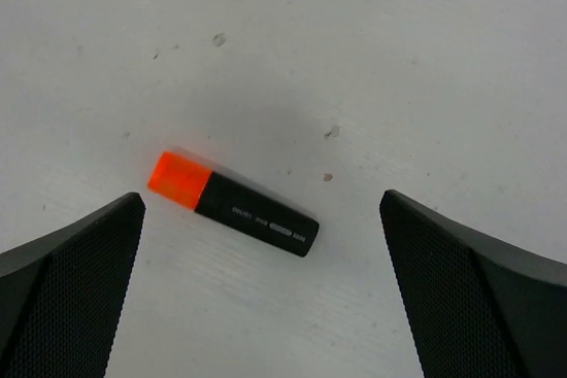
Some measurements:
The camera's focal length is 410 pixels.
estimated width of the orange-capped highlighter: 2.5 cm
the orange-capped highlighter overall length: 10.3 cm
camera-to-orange-capped highlighter distance: 23.8 cm
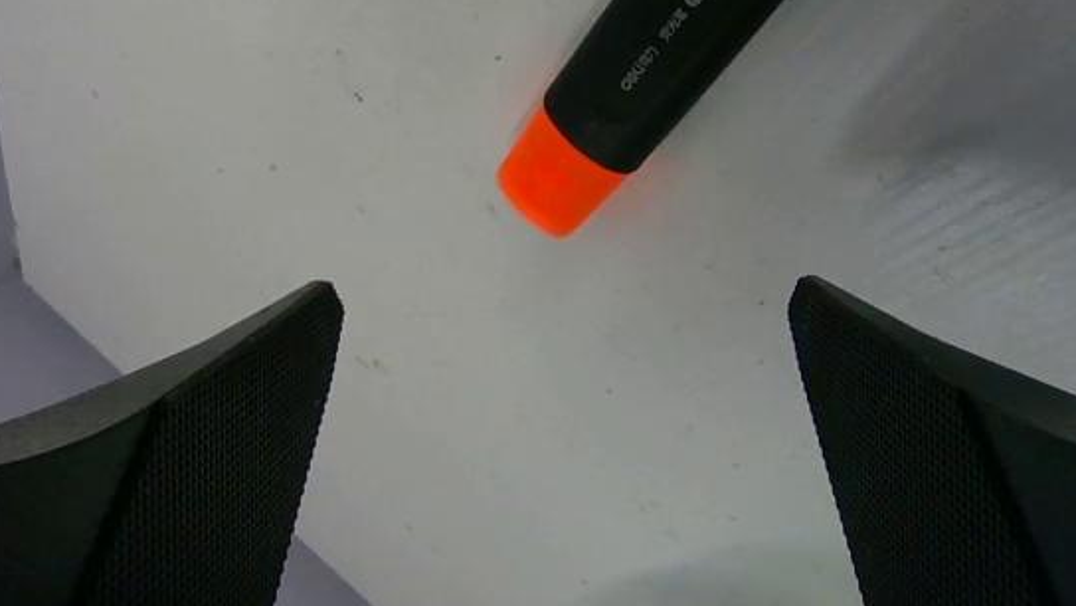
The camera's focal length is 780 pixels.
estimated width of the orange cap: 2.4 cm
camera-to-orange cap distance: 18.5 cm
